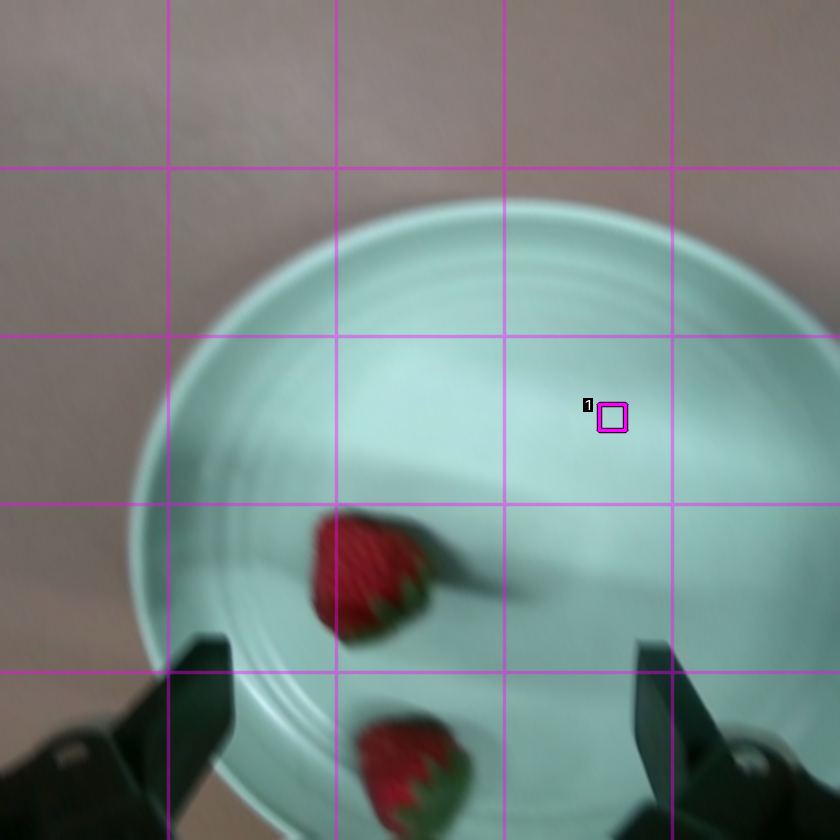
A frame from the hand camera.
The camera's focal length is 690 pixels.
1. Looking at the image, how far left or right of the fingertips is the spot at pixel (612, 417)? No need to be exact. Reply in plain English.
5 centimetres right, approximately.
